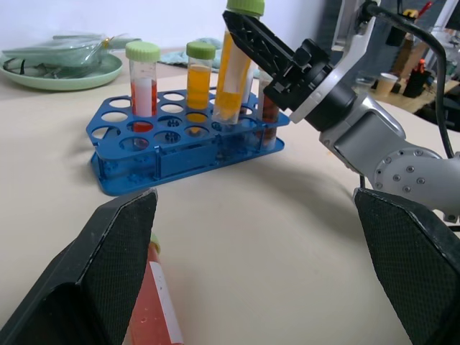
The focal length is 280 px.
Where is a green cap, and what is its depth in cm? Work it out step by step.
Position in the image: (141, 52)
Endpoints: (126, 51), (159, 51)
Apparent size = 159 - 126 = 33 px
True size: about 3.3 cm
Depth = focal length * true size / apparent size = 280 * 3.3 / 33 = 28.0 cm
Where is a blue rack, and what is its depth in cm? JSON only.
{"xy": [180, 147], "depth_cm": 29.4}
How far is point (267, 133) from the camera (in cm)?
36.2
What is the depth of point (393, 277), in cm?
7.8
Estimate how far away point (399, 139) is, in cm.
22.8
